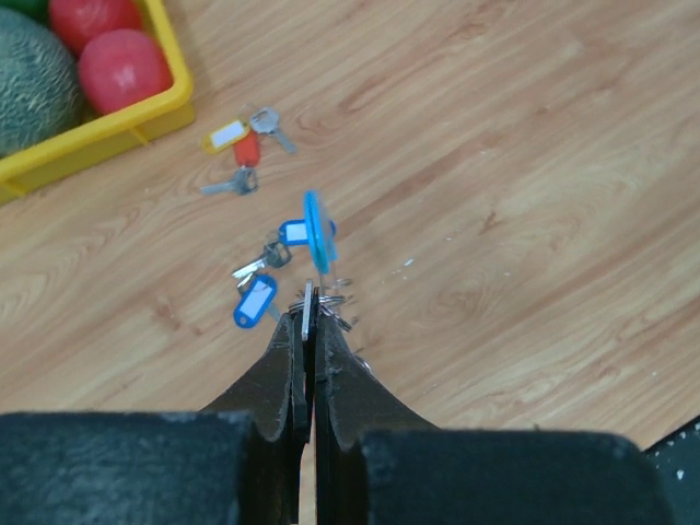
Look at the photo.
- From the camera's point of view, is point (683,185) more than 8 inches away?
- Yes
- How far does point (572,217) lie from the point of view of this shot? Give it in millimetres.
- I'd say 400 millimetres.
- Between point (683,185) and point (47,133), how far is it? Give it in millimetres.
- Roughly 519 millimetres.
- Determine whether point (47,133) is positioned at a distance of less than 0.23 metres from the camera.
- No
